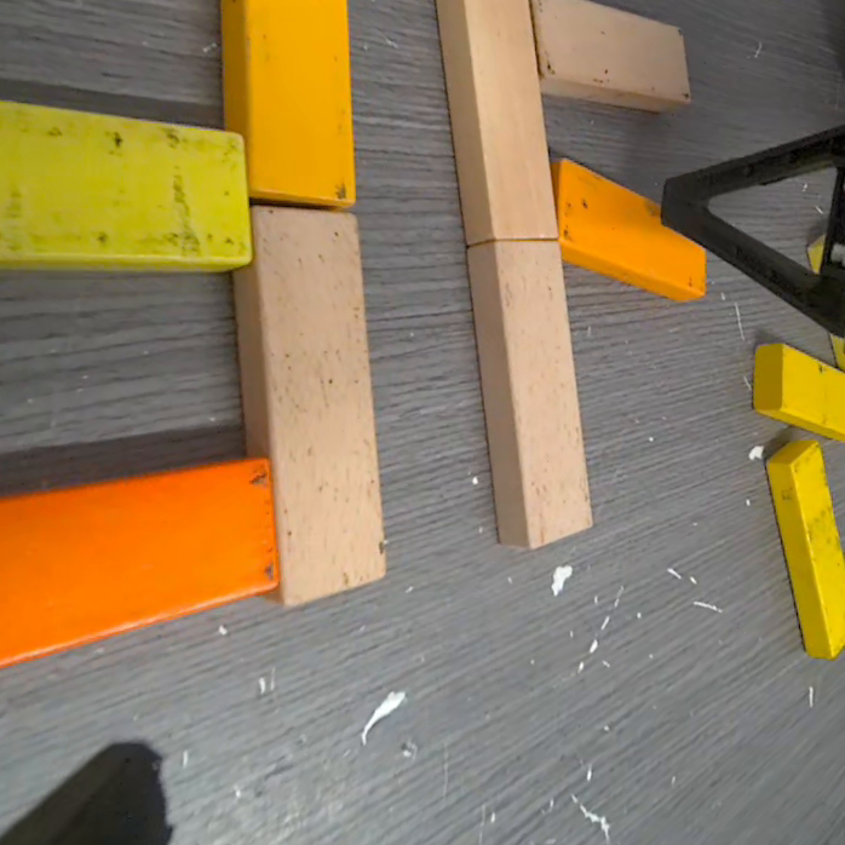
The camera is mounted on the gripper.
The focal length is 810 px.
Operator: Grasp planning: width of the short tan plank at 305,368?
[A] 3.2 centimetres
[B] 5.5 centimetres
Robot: [A]
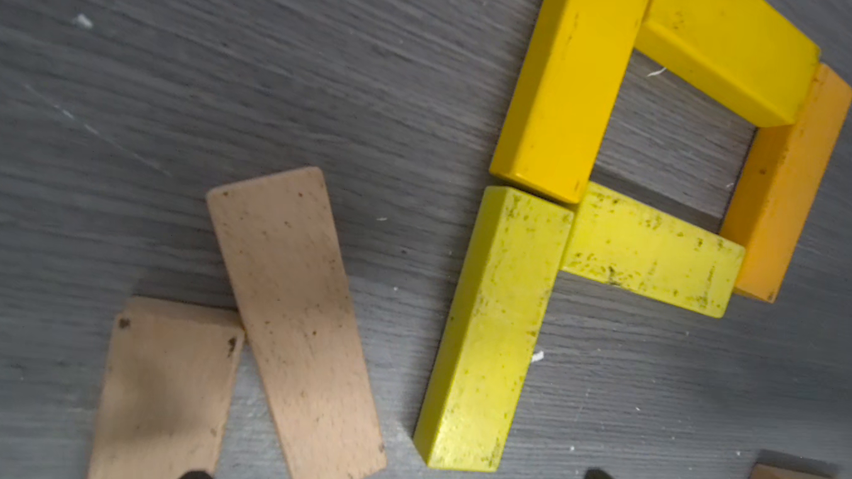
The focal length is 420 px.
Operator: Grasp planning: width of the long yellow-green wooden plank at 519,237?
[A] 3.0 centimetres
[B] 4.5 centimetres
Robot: [A]
